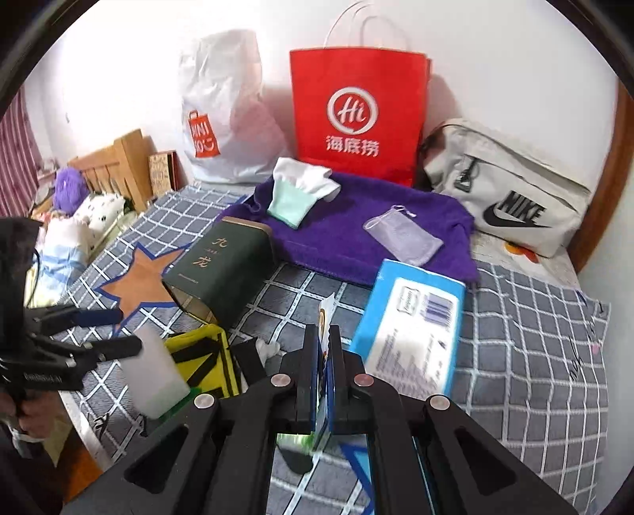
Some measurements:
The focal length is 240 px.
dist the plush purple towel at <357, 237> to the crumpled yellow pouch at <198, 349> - 0.250 m.
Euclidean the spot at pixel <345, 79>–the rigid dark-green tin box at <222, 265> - 0.341 m.
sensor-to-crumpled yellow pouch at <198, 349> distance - 0.212 m.
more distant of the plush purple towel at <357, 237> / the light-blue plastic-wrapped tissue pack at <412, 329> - The plush purple towel.
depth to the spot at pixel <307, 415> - 0.064 m.
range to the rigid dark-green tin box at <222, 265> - 0.232 m.
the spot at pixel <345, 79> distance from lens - 0.305 m.
